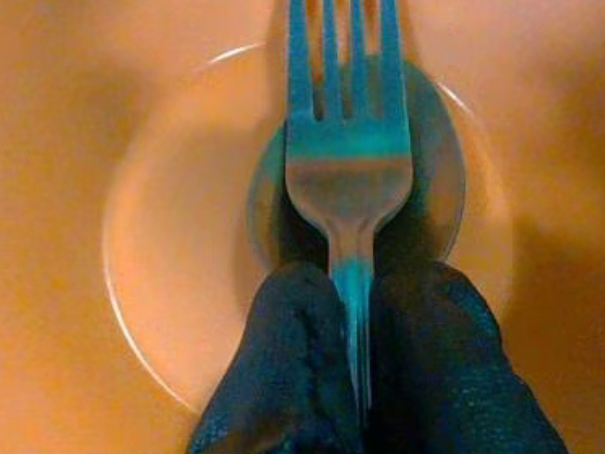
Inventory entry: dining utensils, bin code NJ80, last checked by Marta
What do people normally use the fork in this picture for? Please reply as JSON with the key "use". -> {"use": "picking up and eating food"}
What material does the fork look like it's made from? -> Shiny metal
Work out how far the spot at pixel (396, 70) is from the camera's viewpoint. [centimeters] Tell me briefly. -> The camera sees the spot at pixel (396, 70) at a depth of 12.8cm.
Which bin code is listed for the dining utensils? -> The dining utensils are listed under bin code NJ80.
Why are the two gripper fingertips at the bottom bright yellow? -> They aren't yellow; they're dark, nearly black.
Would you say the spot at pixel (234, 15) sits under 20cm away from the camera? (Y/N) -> Y
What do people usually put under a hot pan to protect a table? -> A trivet
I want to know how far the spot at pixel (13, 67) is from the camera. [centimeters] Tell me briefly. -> The spot at pixel (13, 67) sits 12.7cm from the camera.
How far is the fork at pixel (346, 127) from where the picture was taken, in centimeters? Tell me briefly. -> Along the camera's viewing axis, the fork at pixel (346, 127) is 12.5cm out.
